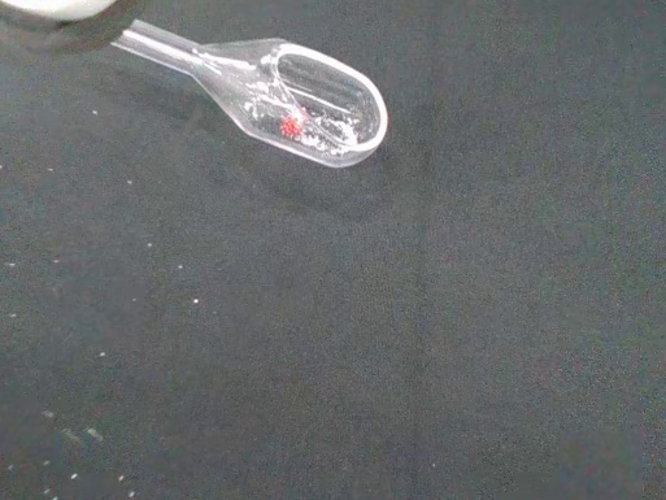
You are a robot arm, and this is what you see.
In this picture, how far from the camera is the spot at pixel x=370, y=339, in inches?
About 10.6 in.
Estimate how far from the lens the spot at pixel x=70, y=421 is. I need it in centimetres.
About 23.6 cm.
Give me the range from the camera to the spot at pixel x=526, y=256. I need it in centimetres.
About 29.8 cm.
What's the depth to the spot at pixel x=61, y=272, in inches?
About 10.1 in.
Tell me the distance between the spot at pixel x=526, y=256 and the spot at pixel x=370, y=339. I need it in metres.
About 0.072 m.
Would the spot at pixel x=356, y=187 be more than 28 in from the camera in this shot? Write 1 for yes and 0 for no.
0
